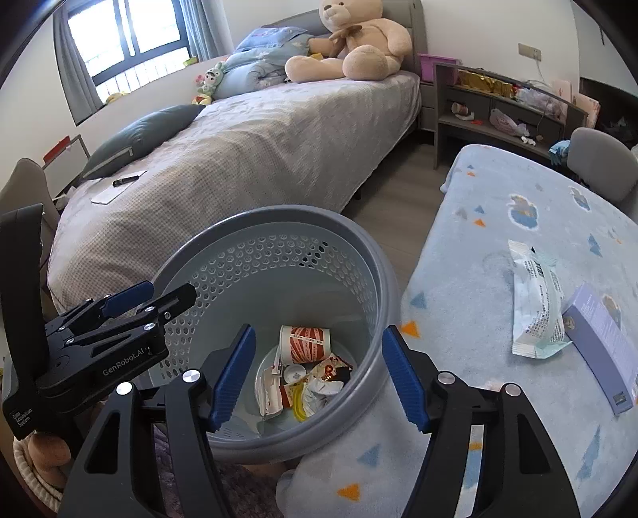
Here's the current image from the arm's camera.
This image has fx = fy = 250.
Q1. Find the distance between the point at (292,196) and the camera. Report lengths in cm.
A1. 62.7 cm

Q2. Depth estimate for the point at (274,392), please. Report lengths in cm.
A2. 34.0 cm

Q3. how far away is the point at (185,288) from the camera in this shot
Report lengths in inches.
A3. 6.3 in

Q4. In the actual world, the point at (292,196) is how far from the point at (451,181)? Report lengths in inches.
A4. 16.4 in

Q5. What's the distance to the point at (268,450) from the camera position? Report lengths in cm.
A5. 11.2 cm

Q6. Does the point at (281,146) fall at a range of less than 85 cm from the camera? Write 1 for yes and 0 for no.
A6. 1

